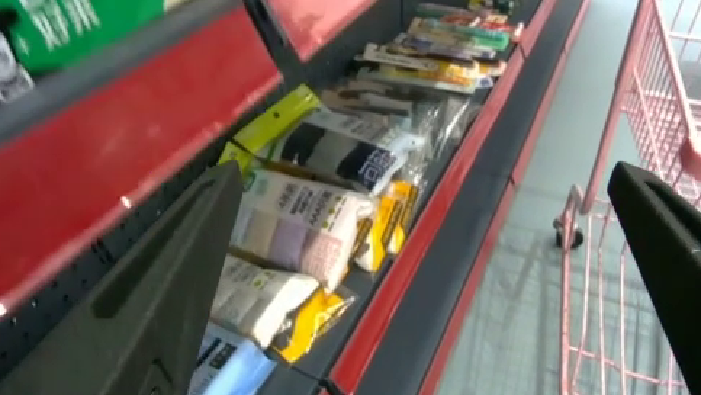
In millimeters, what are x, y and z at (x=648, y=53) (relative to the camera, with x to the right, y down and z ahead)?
(456, -221, 692)

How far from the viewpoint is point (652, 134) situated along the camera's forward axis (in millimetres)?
593

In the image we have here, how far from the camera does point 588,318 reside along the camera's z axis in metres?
1.10

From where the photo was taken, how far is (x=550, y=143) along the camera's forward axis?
1.57 metres

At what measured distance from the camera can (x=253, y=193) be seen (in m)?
0.65

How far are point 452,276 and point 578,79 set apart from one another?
122.8 centimetres

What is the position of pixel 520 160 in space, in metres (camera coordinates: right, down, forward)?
(0.496, -0.105, 1.350)

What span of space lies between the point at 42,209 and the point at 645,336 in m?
1.25

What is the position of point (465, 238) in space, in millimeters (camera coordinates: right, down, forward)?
(281, 101, 1139)

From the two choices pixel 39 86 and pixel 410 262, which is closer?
pixel 39 86

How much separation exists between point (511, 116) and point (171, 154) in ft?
4.58

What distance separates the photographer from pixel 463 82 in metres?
0.92

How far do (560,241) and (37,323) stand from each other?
115.0cm

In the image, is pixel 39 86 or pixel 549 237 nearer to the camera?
pixel 39 86

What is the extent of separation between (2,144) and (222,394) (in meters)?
0.39

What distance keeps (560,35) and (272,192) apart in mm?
1602

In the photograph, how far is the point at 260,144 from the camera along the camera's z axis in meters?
0.70

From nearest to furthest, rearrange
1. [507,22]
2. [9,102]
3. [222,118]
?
[9,102]
[222,118]
[507,22]

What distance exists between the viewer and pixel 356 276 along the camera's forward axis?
2.018 ft

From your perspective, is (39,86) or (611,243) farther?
(611,243)

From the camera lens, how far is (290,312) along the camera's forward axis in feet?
1.86

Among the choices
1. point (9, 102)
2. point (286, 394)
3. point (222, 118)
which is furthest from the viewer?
point (286, 394)

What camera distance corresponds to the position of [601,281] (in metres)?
1.17
